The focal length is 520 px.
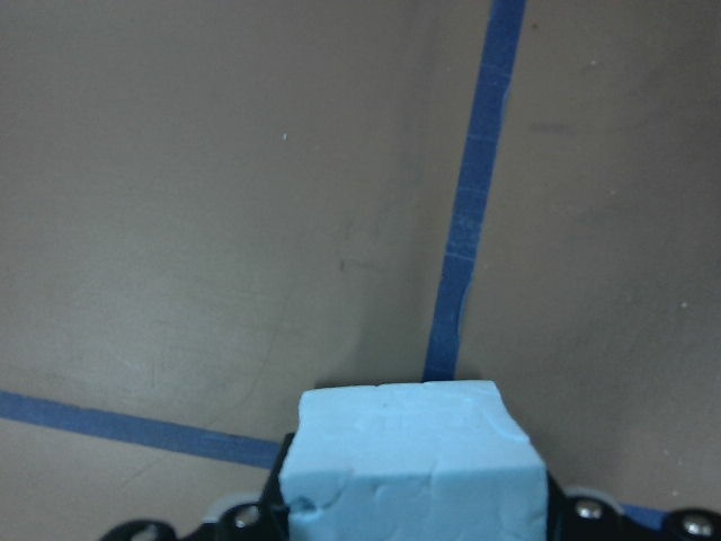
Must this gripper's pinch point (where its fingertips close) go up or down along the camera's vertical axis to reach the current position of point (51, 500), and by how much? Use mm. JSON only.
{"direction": "down", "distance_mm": 24}

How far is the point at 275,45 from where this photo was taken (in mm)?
161

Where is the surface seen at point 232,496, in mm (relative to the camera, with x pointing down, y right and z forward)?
(77, -44, 179)

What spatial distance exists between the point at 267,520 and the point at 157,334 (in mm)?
91

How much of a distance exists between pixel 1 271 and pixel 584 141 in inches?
7.61

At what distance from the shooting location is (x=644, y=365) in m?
0.17

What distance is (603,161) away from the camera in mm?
159

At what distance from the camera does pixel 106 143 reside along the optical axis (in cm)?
16.8

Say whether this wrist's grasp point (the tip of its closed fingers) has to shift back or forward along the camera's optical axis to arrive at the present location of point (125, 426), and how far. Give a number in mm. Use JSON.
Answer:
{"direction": "forward", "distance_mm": 19}

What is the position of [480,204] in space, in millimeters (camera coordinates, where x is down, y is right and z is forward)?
(-21, 37, 163)

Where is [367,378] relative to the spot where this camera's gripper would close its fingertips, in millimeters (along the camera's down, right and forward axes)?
(-22, -10, 12)

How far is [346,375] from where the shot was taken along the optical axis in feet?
0.57

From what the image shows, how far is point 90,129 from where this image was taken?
0.550 feet

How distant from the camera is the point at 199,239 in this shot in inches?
6.69

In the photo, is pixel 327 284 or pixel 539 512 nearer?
pixel 539 512

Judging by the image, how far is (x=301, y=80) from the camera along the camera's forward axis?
0.16 meters

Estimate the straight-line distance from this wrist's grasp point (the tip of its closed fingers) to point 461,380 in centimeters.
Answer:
3.1

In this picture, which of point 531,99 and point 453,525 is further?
point 531,99

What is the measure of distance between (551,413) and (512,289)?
4.3cm

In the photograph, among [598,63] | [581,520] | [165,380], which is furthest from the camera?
[165,380]

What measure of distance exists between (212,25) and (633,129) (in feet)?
0.43

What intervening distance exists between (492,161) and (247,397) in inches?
4.34

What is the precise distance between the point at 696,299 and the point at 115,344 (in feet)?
0.62

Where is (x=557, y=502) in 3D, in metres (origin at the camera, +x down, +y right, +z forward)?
(0.048, 0.041, 0.109)

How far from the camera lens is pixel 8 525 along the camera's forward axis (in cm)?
18.7

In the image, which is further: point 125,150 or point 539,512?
point 125,150

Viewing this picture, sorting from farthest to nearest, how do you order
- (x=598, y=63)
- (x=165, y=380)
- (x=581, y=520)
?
(x=165, y=380) → (x=598, y=63) → (x=581, y=520)
